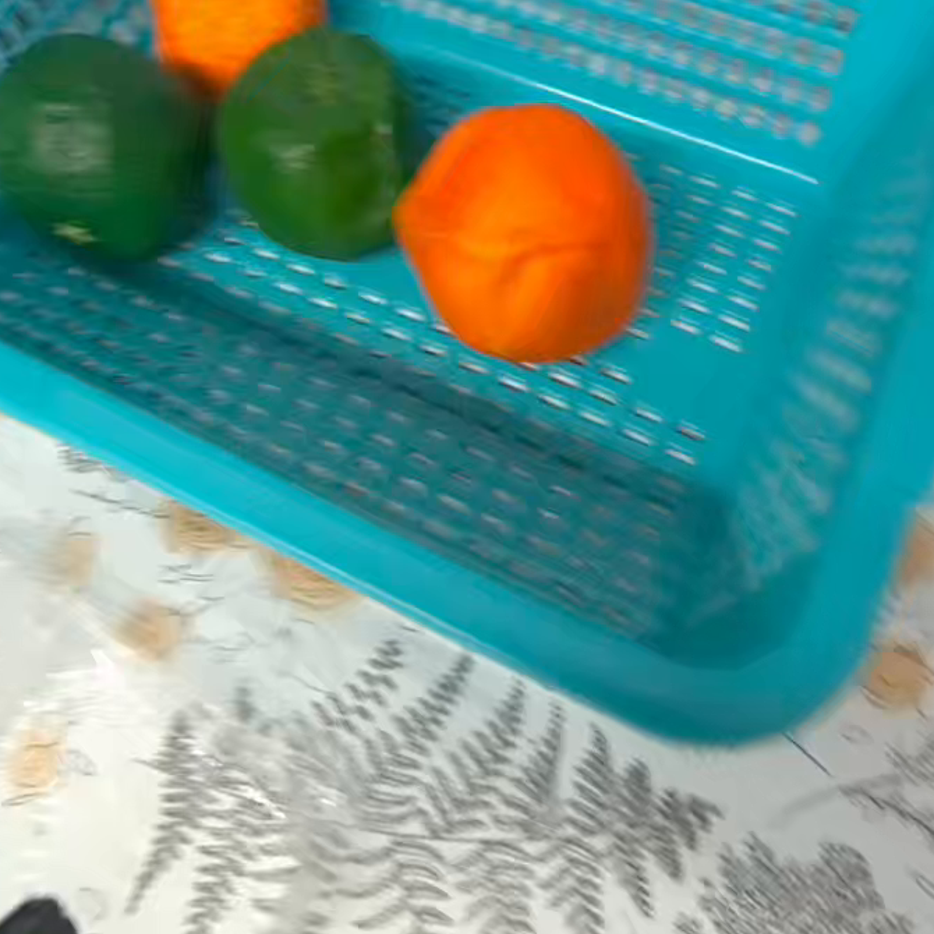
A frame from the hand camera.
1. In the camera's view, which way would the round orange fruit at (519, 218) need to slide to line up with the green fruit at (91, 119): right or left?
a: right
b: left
b
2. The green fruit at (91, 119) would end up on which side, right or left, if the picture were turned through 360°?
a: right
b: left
b
